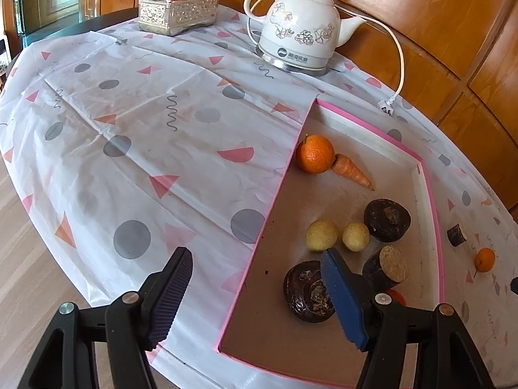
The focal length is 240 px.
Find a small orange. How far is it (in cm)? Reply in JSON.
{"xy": [315, 155], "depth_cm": 21.5}
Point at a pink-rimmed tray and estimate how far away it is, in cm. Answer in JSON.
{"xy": [262, 335], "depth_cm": 13.8}
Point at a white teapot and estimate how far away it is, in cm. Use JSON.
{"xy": [303, 29], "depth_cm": 33.3}
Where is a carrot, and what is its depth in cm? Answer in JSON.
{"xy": [343, 166], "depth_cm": 23.6}
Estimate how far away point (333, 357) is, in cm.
13.5
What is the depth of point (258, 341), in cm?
13.5
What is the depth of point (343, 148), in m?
0.283
